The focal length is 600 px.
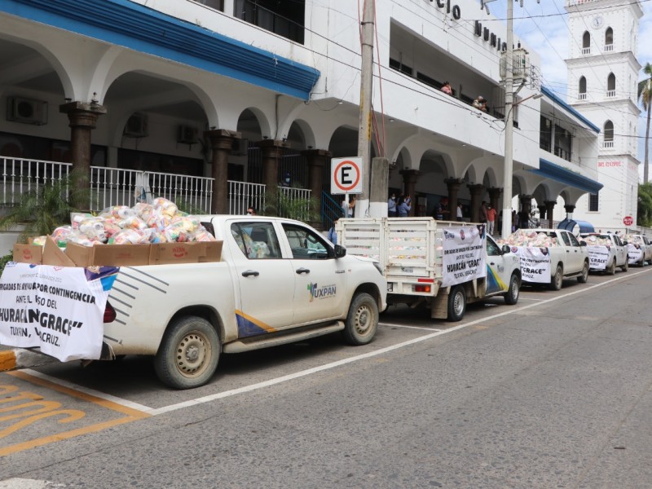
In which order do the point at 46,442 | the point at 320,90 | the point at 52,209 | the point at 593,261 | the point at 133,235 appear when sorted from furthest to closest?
the point at 593,261 → the point at 320,90 → the point at 52,209 → the point at 133,235 → the point at 46,442

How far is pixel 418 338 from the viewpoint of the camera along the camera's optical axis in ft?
30.1

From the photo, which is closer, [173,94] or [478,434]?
[478,434]

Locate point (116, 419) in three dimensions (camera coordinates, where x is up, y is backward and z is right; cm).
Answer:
(-150, -513, -179)

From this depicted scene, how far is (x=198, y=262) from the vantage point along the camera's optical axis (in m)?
6.21

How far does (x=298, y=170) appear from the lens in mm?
22141

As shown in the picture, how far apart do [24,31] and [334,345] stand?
26.6 feet

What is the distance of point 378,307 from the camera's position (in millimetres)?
8898

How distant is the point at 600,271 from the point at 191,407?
22.3 m

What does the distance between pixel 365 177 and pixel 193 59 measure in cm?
451

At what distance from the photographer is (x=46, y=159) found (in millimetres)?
16016

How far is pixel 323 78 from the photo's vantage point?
15812 millimetres

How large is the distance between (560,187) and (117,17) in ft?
110

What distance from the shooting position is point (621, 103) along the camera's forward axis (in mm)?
56344

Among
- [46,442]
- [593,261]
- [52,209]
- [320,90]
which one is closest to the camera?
[46,442]

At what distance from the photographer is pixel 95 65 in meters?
12.0

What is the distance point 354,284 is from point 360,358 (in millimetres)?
1077

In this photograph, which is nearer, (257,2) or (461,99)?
(257,2)

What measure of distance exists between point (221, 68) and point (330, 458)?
11.1m

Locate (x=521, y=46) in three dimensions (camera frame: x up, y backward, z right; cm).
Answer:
(920, -2773, 904)

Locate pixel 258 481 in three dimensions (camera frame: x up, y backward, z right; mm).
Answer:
(-1534, -3879, -436)

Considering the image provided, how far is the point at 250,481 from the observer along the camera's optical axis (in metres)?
3.88
